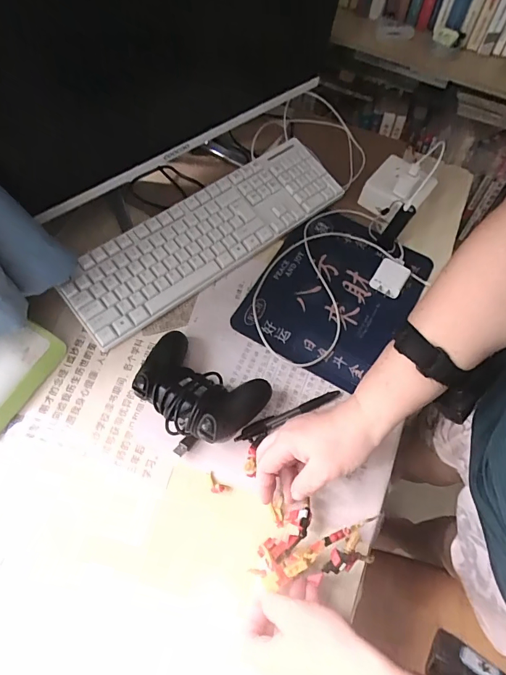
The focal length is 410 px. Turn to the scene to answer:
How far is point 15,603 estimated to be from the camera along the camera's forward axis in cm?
41.8

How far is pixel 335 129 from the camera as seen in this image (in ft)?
2.370

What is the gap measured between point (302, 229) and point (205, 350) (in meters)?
0.240

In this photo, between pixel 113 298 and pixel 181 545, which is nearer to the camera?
pixel 181 545

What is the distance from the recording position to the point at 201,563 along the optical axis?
0.441m

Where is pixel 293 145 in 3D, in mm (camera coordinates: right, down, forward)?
(63, -298, 637)

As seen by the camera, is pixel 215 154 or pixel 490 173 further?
pixel 490 173

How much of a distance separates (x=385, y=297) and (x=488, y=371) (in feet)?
0.745

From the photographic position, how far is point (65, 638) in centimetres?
40.7

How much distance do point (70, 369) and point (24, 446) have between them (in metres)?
0.100

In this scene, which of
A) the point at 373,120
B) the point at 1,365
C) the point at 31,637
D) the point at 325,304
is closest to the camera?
the point at 31,637

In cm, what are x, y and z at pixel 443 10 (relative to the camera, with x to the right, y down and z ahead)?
(29.2, -50.3, 62.8)

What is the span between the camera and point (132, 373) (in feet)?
1.685

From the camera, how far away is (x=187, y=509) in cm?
45.3

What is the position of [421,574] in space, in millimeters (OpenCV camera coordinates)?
(301, 424, 732)

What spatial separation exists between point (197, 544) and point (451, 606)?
0.533 meters

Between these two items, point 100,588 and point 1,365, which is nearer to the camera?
point 100,588

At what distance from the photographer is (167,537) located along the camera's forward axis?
0.446 meters

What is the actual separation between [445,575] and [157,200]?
80.2cm

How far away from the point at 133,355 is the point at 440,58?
64.8 centimetres

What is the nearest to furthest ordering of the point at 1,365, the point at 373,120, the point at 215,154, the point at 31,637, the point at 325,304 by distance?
the point at 31,637
the point at 1,365
the point at 325,304
the point at 215,154
the point at 373,120

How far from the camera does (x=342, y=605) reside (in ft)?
1.337

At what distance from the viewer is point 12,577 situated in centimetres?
42.8
